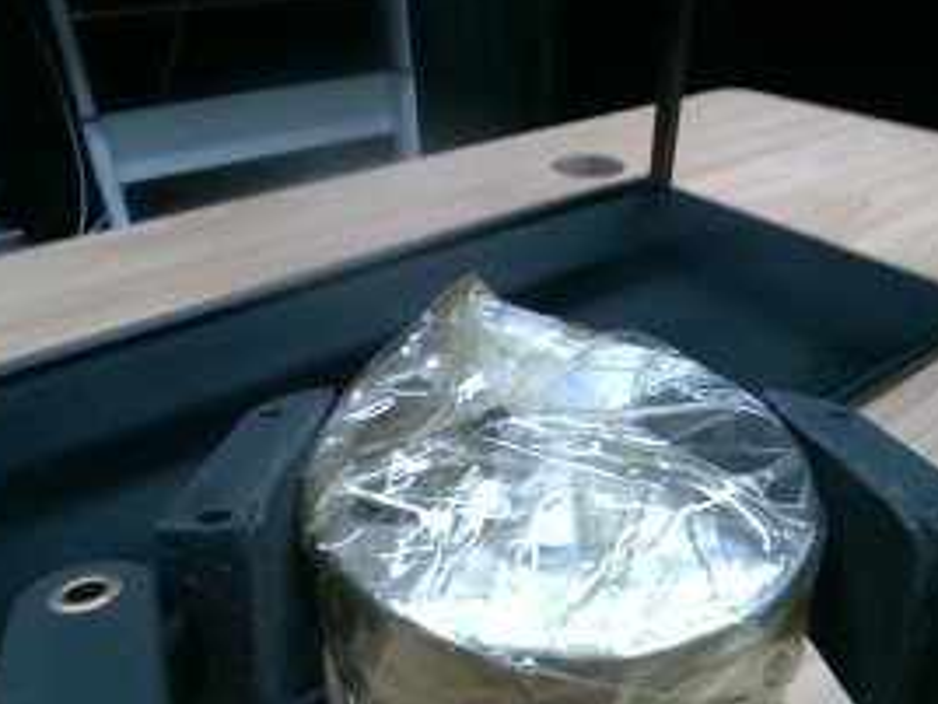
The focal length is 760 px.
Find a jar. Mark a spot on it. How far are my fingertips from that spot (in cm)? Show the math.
Where the fingertips would meet: at (533, 454), depth ≈ 11.4 cm
Jar: at (565, 562), depth ≈ 7.1 cm
Ahead = object depth − fingertip depth = 7.1 − 11.4 = -4.3 cm
Right of the fingertips ≈ -0.1 cm
Down from the fingertips ≈ 0.7 cm
Straight-line distance = √(ahead² + right² + down²) = √((-4.3)² + (-0.1)² + 0.7²) = 4.4 cm
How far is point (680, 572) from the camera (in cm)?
7.0
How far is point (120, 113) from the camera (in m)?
1.361
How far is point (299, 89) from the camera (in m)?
1.446
